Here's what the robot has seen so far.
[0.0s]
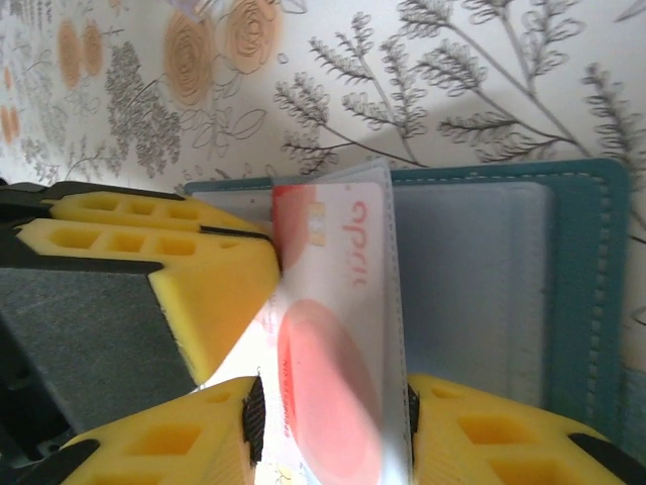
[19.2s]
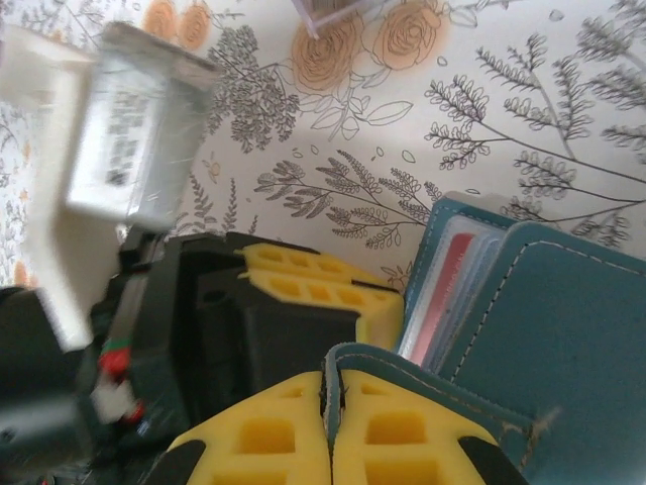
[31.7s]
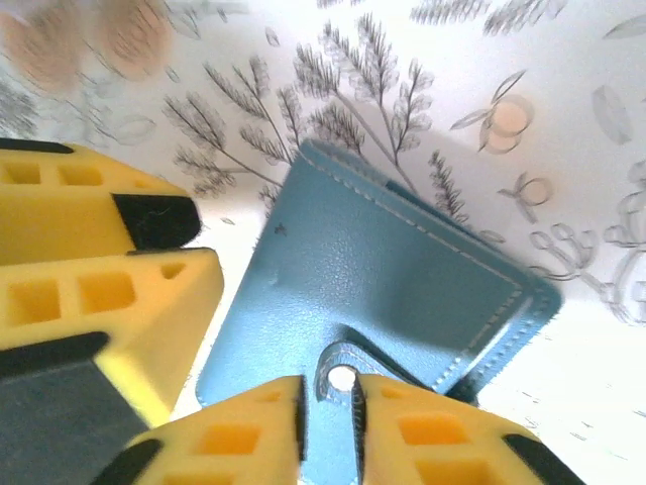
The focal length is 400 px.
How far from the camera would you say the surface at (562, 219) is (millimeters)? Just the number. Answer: 102
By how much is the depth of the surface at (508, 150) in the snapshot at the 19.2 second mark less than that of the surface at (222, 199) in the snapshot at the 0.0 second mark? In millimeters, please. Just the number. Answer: 25
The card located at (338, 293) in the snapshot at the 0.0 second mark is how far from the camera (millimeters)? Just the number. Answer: 102
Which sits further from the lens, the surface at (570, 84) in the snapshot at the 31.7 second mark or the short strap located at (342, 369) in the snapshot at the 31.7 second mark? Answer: short strap located at (342, 369) in the snapshot at the 31.7 second mark
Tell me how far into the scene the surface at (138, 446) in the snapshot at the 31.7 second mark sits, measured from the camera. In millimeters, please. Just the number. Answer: 61
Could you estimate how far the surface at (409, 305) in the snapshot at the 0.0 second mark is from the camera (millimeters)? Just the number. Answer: 108
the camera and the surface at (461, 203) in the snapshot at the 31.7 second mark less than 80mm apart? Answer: No
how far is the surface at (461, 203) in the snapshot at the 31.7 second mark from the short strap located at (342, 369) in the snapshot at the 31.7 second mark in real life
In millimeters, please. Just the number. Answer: 57
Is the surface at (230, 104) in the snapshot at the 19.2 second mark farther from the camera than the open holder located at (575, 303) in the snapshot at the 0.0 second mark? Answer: Yes
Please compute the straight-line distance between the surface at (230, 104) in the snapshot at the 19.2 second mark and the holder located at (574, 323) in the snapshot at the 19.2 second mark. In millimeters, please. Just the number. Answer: 193
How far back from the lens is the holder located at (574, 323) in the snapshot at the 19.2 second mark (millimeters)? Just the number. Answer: 101
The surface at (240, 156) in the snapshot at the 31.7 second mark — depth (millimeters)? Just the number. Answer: 129
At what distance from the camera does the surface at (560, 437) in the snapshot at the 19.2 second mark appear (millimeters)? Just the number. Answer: 107
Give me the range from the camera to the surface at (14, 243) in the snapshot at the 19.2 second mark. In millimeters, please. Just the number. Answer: 436
